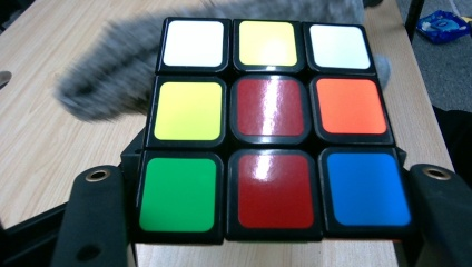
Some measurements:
farther from camera (the cube vs the blue packet): blue packet
the cube aperture needed (millimetres): 24
line length the blue packet located at (443, 26) to the cube located at (269, 126) (millimetres): 1476
